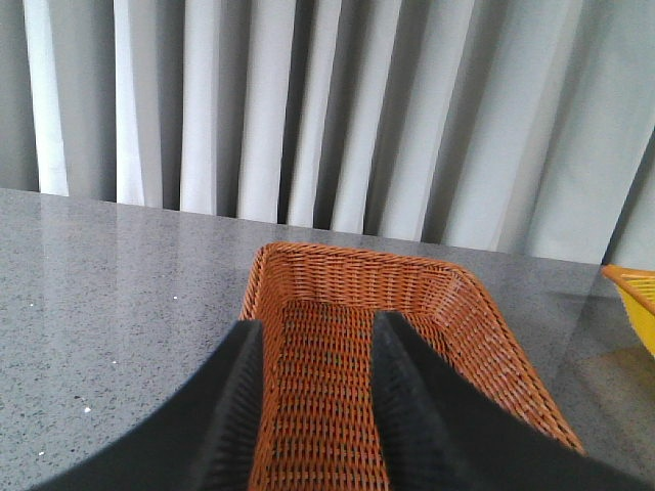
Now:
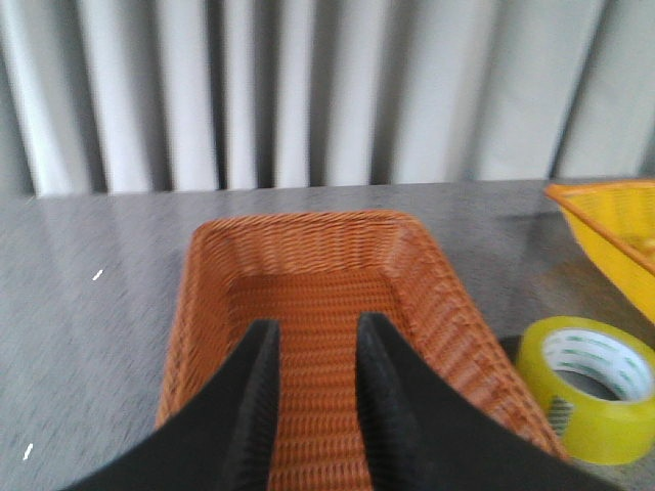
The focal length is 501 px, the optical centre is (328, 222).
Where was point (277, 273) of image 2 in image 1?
[330, 302]
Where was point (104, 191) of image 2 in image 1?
[175, 209]
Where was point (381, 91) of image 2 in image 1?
[447, 155]
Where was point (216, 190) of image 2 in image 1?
[276, 223]
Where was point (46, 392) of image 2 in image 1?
[104, 369]
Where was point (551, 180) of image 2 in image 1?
[607, 265]
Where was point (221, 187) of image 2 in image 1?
[279, 222]
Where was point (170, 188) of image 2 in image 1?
[234, 215]
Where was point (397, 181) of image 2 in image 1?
[450, 243]
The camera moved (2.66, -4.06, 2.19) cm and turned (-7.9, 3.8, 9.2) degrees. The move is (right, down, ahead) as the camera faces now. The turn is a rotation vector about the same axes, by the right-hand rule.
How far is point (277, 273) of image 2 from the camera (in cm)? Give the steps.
In image 1: (330, 302)
Lens distortion: small
With the camera's turn undone = (330, 302) rotated by (7.9, -3.8, -9.2) degrees = (304, 234)
Parallax in y = 234 - 273 = -39 px
Pixels from centre = 234 - 222 = 12 px
Depth = (focal length * move down - pixels from centre * move ahead) / parallax = (501 * (-4.06) - 12 * 2.19) / (-39) = (-2034.06 - 26.28) / (-39) = -2060.34 / (-39) = 52.8 cm
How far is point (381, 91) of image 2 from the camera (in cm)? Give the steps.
In image 1: (447, 155)
Lens distortion: small
With the camera's turn undone = (447, 155) rotated by (7.9, -3.8, -9.2) degrees = (398, 68)
Parallax in y = 68 - 91 = -23 px
Pixels from centre = 68 - 222 = -154 px
Depth = (focal length * move down - pixels from centre * move ahead) / parallax = (501 * (-4.06) - (-154) * 2.19) / (-23) = (-2034.06 - (-337.26)) / (-23) = -1696.8 / (-23) = 73.8 cm
